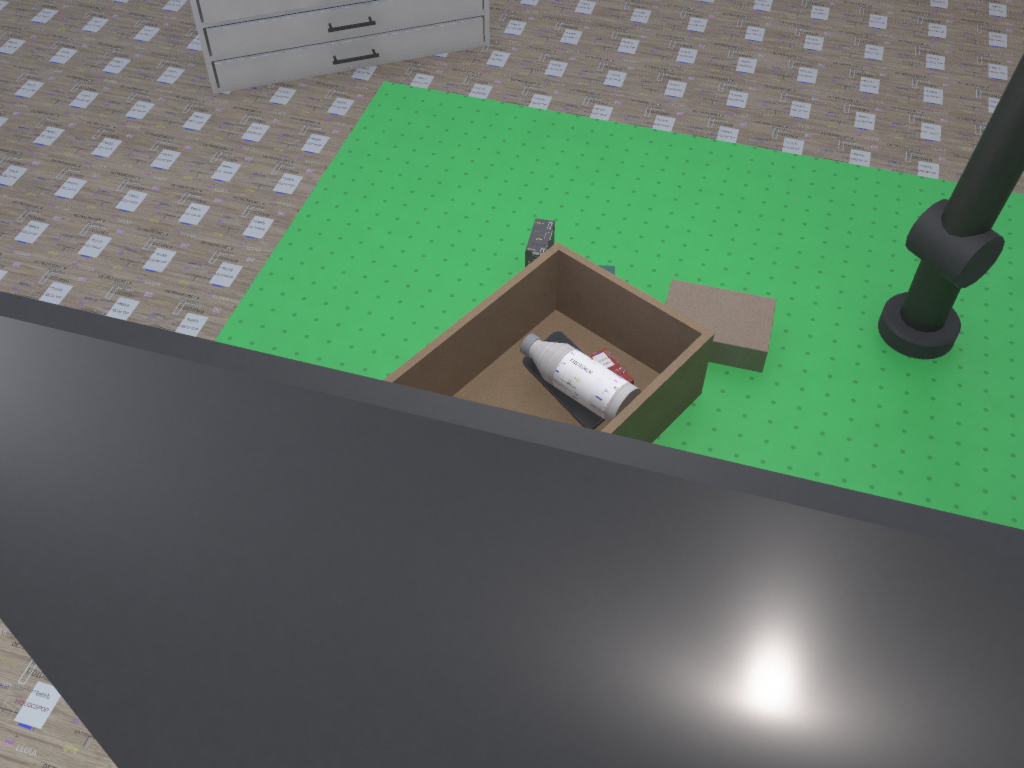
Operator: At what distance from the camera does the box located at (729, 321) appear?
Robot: About 145 cm.
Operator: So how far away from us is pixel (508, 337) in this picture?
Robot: About 145 cm.
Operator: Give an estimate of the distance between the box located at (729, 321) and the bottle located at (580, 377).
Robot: About 27 cm.
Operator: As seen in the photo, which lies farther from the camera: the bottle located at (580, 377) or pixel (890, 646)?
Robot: The bottle located at (580, 377).
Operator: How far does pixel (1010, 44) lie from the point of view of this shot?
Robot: About 316 cm.
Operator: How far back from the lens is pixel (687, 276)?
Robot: About 157 cm.
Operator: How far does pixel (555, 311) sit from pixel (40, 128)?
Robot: About 202 cm.
